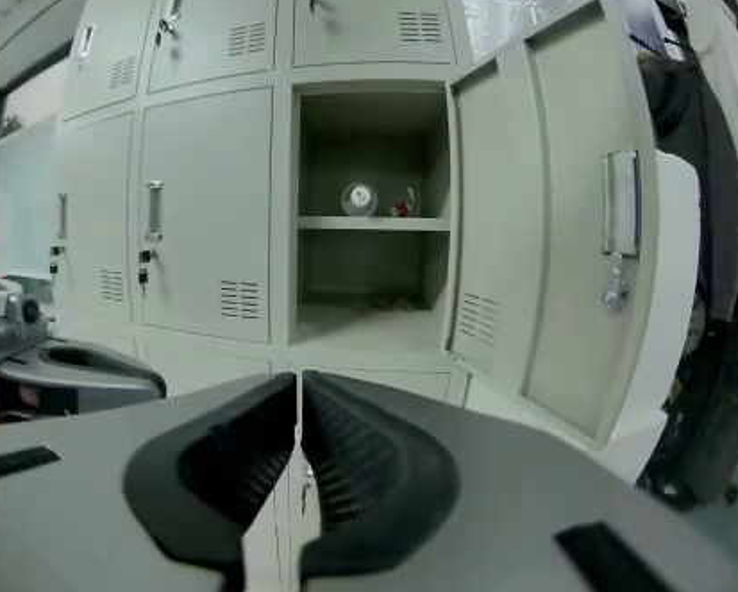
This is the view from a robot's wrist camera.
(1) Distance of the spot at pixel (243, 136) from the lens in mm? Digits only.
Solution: 340
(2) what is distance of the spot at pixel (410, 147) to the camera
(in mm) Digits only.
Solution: 688
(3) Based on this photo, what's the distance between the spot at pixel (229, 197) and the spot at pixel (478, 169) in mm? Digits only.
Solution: 385
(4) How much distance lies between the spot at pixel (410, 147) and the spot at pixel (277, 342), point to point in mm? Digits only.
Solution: 610
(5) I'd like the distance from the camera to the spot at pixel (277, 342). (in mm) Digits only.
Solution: 429
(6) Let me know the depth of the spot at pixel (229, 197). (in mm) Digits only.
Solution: 363
